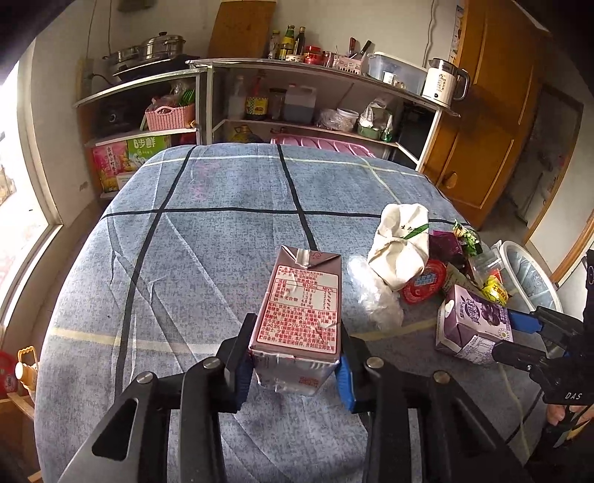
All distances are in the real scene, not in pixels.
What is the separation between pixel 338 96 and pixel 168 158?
1169 mm

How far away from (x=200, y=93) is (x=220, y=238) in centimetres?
83.0

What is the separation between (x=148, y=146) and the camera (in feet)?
2.71

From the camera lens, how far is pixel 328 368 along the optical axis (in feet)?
0.28

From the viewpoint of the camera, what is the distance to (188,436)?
42 millimetres

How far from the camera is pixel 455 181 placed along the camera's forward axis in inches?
43.74

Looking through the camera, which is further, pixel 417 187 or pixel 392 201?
pixel 417 187

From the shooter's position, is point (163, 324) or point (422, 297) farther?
point (422, 297)

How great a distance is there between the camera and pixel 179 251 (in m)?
0.19

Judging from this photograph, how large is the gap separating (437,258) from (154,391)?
0.866ft

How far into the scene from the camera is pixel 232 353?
8.4 centimetres

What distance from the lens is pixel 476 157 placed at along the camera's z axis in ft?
3.17

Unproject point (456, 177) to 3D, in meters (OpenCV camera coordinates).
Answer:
(1.014, -0.516, 1.091)

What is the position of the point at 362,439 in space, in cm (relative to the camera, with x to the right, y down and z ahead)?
(4.2, 11.2, 10.5)

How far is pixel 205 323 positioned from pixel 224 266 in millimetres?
55

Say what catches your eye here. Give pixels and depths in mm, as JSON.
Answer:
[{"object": "blue checked tablecloth", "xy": [208, 238], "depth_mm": 208}, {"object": "red-and-white milk carton", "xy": [301, 316], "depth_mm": 99}]

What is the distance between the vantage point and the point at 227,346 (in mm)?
91

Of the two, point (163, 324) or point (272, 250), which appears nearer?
point (163, 324)
